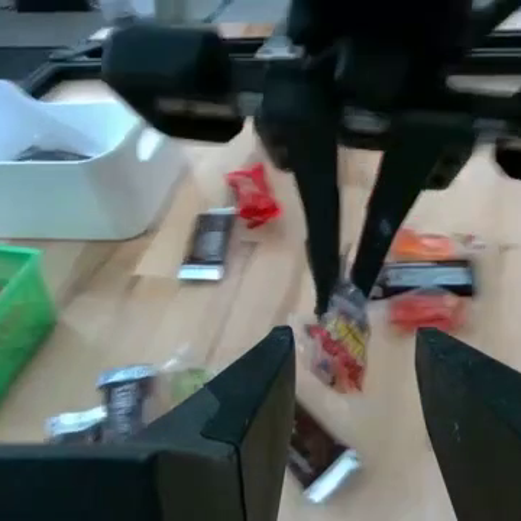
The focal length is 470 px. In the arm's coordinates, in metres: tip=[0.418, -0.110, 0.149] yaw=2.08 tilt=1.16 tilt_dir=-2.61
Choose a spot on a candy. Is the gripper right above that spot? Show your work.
Candy: at (340, 345)
Spot straight below the gripper: below the image
Offset right in the image: about -0.003 m
Offset up in the image: about 0.025 m
Image right, in the arm's axes = (cos(yaw), sin(yaw)) = (cos(2.08), sin(2.08)) = (-0.487, 0.873)
Image up, in the arm's axes = (-sin(yaw), cos(yaw)) = (-0.873, -0.487)
Move = offset right * image right + offset up * image up = -0.003 * (-0.487, 0.873) + 0.025 * (-0.873, -0.487) = (-0.020, -0.015) m
Target = tip + move = (0.418, -0.110) + (-0.020, -0.015) = (0.398, -0.125) m
Length of the move = sqrt((-0.020)^2 + (-0.015)^2) = 0.025 m
Lined up (within 0.02 m)? 0.025 >= 0.02, so no
